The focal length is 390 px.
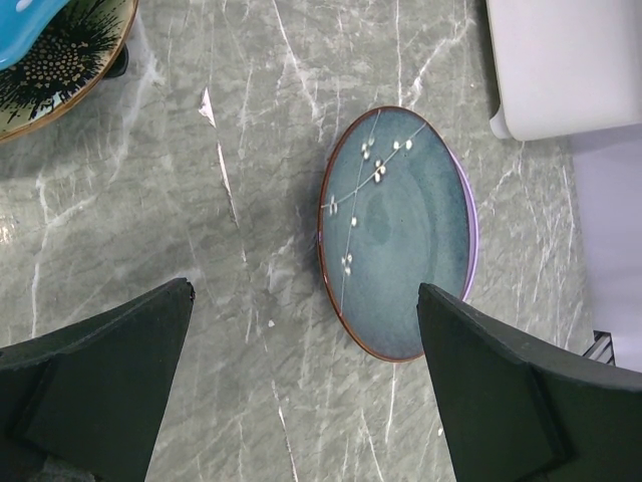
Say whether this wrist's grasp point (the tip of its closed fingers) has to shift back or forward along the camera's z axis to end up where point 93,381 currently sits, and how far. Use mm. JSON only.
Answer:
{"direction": "back", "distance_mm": 64}

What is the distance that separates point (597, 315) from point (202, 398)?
28.44 inches

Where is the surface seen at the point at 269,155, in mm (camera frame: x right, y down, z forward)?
(-38, -67, 299)

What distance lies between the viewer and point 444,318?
116mm

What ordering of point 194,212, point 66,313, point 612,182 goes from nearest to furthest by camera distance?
point 66,313 → point 194,212 → point 612,182

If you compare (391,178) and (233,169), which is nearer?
(233,169)

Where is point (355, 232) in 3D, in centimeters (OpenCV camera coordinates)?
(2.9, -0.9, 31.3)

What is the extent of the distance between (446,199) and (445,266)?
0.07 metres

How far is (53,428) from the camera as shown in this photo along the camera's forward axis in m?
0.07

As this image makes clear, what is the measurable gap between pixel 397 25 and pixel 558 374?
40.3cm

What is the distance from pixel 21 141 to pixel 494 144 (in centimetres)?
47.5

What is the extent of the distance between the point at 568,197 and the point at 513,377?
0.66 meters

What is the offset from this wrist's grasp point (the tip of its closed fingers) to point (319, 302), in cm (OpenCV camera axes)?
(0.6, 3.1, 17.5)

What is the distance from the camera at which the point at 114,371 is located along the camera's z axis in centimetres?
9.4

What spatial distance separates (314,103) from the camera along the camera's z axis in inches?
12.81

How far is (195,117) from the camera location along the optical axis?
266mm

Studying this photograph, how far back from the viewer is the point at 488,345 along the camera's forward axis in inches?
3.42

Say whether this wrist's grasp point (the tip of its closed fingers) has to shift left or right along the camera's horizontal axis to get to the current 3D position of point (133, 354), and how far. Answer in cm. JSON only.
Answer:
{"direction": "left", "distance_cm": 4.4}

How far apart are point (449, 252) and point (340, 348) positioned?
0.15 meters

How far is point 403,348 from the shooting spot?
0.33 m

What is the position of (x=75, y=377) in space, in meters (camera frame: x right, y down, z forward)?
(-0.050, 0.027, 0.080)

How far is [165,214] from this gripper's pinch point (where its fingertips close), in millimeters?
145

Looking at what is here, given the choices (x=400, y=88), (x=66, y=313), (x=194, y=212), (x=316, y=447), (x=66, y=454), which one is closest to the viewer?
(x=66, y=454)

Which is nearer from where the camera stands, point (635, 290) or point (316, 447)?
point (316, 447)

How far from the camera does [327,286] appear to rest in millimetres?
264

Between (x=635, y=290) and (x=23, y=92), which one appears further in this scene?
(x=635, y=290)

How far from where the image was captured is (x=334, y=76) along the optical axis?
1.110 ft
